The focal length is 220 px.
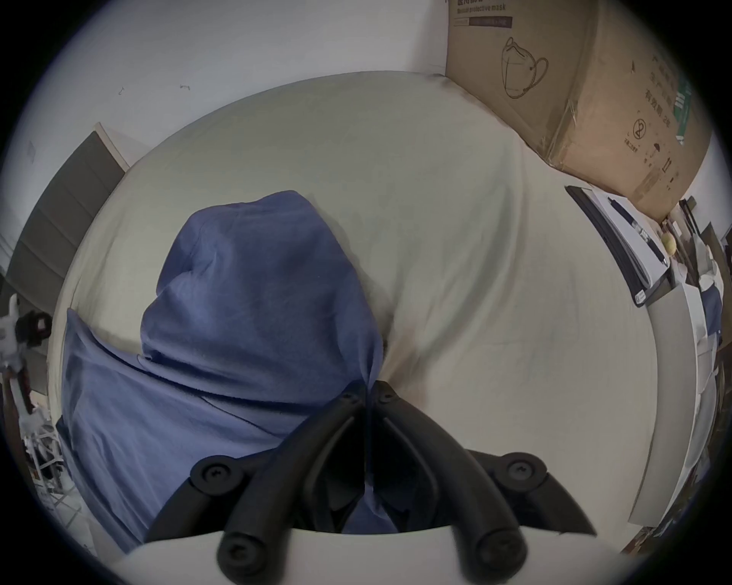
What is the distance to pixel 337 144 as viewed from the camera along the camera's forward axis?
0.198 metres

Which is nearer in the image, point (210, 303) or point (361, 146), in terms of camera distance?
point (210, 303)

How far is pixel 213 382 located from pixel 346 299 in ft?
0.314

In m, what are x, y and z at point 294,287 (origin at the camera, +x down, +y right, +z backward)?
(-0.003, -0.041, -0.121)

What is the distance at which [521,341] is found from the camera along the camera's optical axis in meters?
0.103

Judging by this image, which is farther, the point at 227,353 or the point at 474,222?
the point at 474,222

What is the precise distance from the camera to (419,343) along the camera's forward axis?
0.354 feet

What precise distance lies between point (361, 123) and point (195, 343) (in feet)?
0.954

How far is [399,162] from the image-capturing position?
6.89 inches

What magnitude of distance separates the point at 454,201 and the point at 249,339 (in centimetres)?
17.1

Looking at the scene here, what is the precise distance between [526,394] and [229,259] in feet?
0.638

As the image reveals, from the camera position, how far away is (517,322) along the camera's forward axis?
0.108m

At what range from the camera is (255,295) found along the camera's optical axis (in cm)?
11.6

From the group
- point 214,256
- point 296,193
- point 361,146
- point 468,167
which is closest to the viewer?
point 214,256

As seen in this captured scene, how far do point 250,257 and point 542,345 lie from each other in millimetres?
189

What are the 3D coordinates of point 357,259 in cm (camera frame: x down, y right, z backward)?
(-2.1, -0.5, -13.2)

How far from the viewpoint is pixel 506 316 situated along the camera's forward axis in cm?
11.0

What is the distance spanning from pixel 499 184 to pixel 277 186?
0.205 metres

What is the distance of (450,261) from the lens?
5.02 inches

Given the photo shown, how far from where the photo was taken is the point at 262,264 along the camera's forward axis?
0.401 feet

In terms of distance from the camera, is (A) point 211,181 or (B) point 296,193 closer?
(B) point 296,193

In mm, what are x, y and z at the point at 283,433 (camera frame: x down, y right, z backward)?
(72, -42, -92)

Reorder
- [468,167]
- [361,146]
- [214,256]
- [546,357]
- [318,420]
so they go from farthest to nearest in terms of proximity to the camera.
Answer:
[361,146] → [468,167] → [214,256] → [546,357] → [318,420]
